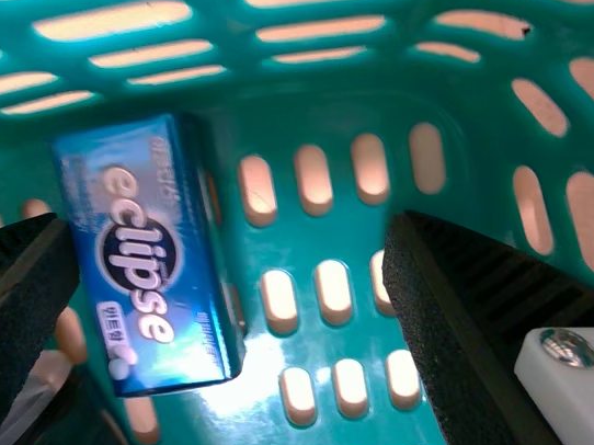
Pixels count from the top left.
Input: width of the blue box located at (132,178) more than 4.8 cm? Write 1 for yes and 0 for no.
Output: 0
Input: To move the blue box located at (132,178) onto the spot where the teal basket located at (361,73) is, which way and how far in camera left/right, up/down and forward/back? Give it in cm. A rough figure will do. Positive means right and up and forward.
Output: +6, +3, +0
